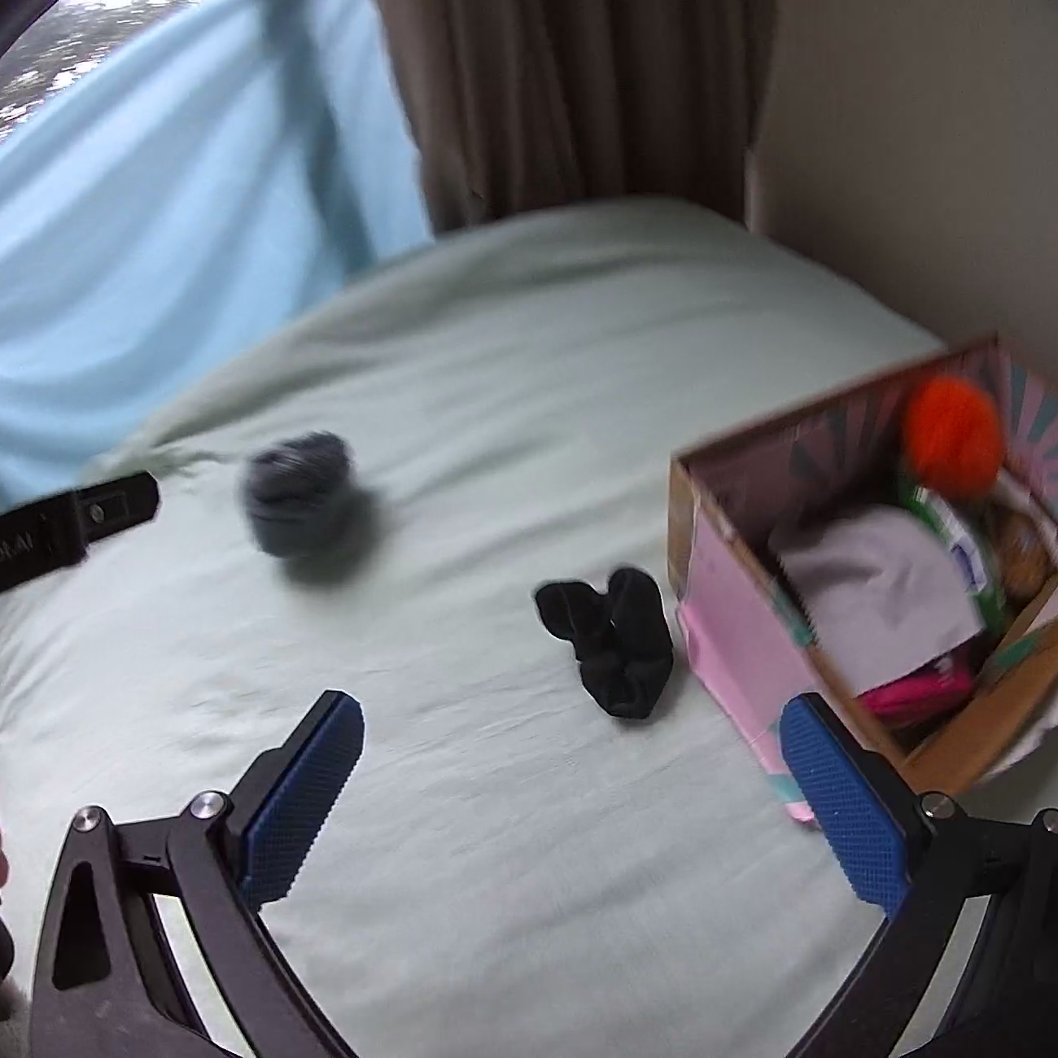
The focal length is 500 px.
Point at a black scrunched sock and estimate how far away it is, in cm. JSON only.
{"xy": [616, 640], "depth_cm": 24.2}
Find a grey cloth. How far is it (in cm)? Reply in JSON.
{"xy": [880, 591], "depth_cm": 20.2}
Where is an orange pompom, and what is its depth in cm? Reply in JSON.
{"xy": [954, 436], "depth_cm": 20.0}
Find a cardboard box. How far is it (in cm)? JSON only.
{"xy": [730, 619], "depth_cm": 19.6}
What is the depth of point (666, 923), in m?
0.176
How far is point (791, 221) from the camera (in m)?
0.613
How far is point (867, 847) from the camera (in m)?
0.063
